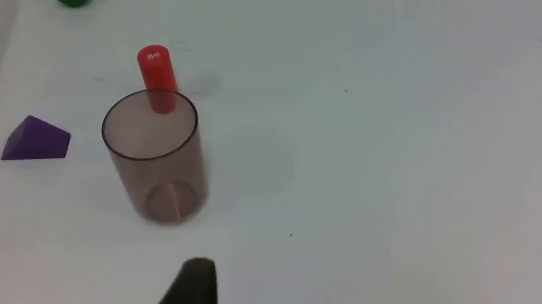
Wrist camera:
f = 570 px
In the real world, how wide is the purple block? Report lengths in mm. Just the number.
37

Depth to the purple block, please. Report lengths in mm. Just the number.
503

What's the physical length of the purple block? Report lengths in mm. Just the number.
54

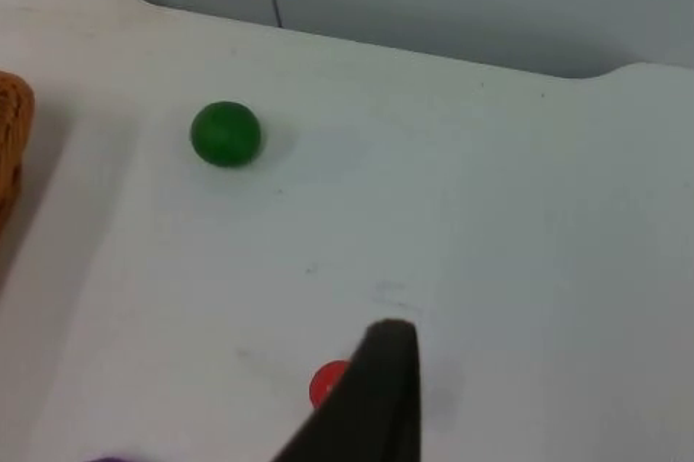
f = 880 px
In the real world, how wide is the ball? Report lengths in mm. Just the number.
47

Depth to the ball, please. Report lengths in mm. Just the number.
577

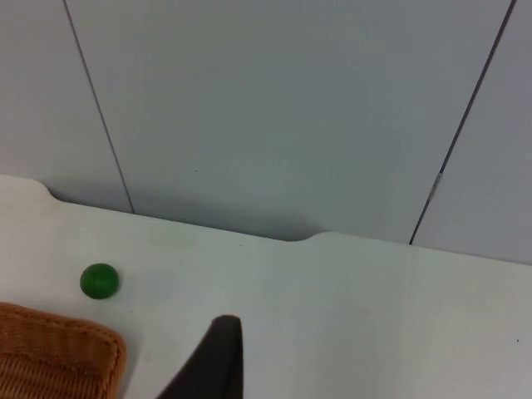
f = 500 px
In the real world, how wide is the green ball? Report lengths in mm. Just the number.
47

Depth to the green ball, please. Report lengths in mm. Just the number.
611

